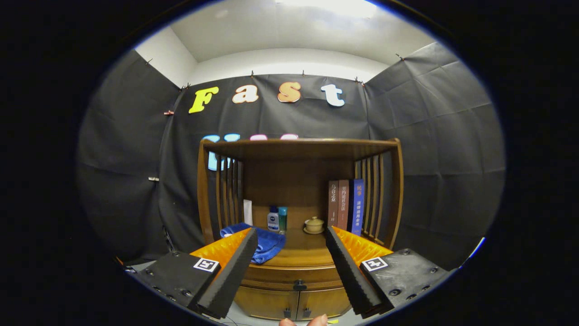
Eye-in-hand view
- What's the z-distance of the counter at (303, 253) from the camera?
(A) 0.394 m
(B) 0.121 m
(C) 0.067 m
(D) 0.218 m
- A
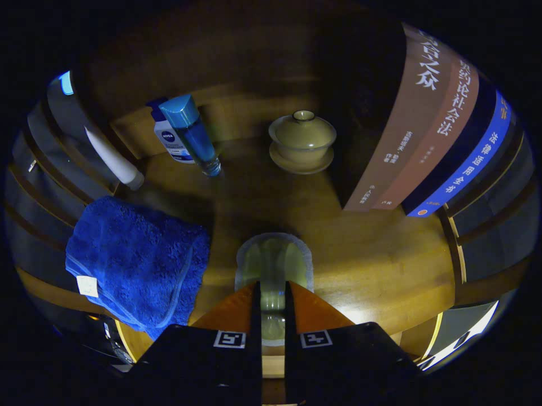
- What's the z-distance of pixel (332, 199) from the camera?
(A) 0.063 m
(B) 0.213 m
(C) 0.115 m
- B
